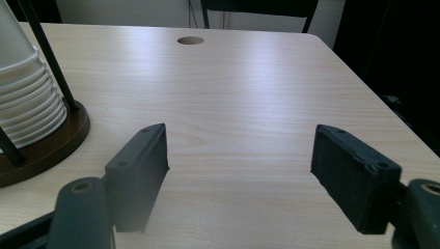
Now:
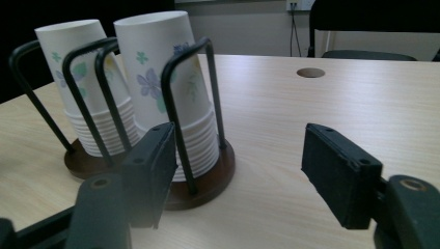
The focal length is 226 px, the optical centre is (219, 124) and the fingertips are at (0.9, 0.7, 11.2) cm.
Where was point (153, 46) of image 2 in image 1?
out of view
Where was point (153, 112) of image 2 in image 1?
out of view
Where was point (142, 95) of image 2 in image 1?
out of view
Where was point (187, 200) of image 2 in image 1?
[7, 172]
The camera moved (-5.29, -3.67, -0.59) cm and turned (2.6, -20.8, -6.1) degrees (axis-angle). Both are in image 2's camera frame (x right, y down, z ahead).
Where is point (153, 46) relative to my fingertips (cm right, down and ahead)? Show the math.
In image 1: out of view, so can't triangulate
Estimated depth ~ 14.9 cm
Right of the camera = (x - centre x) * depth / focal length = (153 - 219) * 14.9 / 226 = -4.4 cm
Down from the camera = (y - centre y) * depth / focal length = (46 - 124) * 14.9 / 226 = -5.1 cm
From the fingertips = (right, down, depth) - fingertips = (-4.4, -5.1, 14.9) - (0.9, 0.7, 11.2) = (-5.3, -5.8, 3.7) cm
Would the fingertips close on that exact spot? no
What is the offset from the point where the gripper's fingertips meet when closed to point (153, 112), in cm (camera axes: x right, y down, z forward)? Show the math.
In image 1: out of view, so can't triangulate
Estimated depth ~ 17.3 cm
Right of the camera = (x - centre x) * depth / focal length = (153 - 219) * 17.3 / 226 = -5.1 cm
Down from the camera = (y - centre y) * depth / focal length = (112 - 124) * 17.3 / 226 = -0.9 cm
From the fingertips = (right, down, depth) - fingertips = (-5.1, -0.9, 17.3) - (0.9, 0.7, 11.2) = (-6.0, -1.6, 6.1) cm
Would the fingertips close on that exact spot? no
